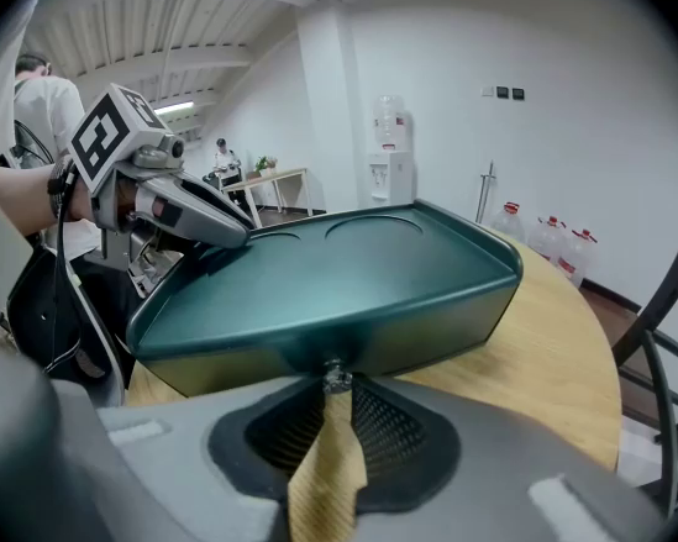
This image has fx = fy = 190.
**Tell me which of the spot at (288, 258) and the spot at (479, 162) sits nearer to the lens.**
the spot at (288, 258)

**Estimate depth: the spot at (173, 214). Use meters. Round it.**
about 0.12 m

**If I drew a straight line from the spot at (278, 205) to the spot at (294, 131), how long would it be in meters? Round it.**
about 1.42 m

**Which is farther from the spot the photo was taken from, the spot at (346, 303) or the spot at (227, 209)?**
the spot at (227, 209)

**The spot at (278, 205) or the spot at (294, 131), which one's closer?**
the spot at (294, 131)

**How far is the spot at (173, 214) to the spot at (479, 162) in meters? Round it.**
about 1.82 m

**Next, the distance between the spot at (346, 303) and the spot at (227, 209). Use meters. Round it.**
about 0.17 m

